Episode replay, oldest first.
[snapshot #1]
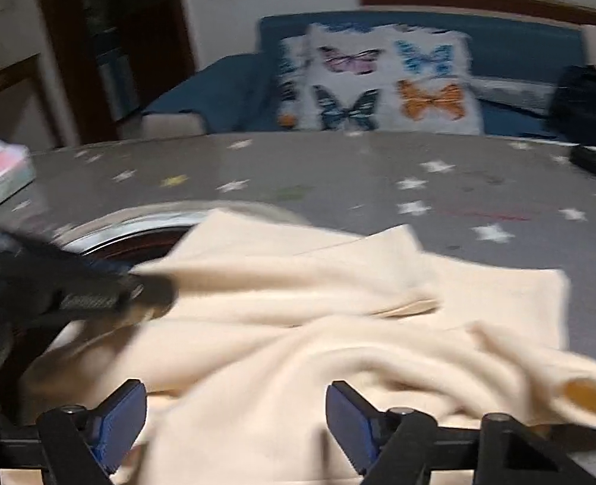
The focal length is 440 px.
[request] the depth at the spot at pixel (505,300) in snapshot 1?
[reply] roughly 0.252 m
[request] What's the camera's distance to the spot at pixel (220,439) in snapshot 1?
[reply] roughly 0.169 m
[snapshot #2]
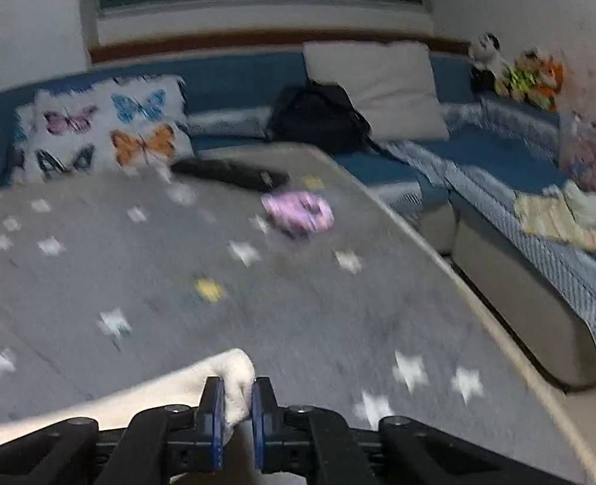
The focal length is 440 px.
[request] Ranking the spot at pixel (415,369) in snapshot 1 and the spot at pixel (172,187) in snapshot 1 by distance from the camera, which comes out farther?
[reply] the spot at pixel (172,187) in snapshot 1
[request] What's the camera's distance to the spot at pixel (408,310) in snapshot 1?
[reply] roughly 0.249 m
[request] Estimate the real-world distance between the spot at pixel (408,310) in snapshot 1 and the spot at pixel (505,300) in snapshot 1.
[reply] roughly 0.066 m
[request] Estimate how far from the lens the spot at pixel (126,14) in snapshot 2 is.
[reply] roughly 2.036 m
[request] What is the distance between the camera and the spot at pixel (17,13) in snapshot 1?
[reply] roughly 1.926 m
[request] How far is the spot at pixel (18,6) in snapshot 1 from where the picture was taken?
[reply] roughly 1.895 m
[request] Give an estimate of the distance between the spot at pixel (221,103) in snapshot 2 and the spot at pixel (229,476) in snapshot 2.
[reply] roughly 1.751 m
